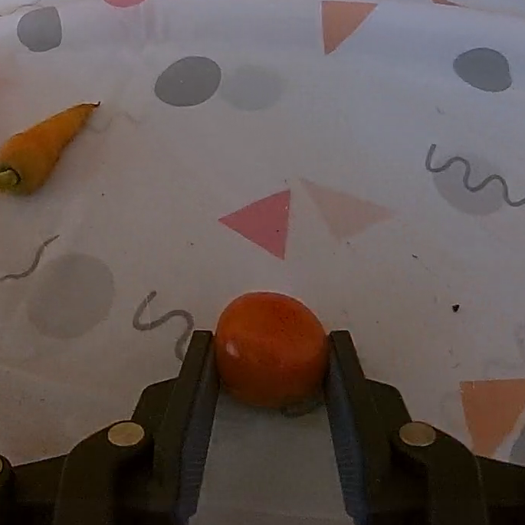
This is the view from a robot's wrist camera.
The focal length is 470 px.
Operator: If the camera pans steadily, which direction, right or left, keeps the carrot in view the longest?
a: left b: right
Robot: a: left
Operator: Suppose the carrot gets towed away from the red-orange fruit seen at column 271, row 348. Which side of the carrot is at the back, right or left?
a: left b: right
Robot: b: right
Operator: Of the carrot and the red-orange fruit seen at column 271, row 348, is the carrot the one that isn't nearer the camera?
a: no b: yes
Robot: b: yes
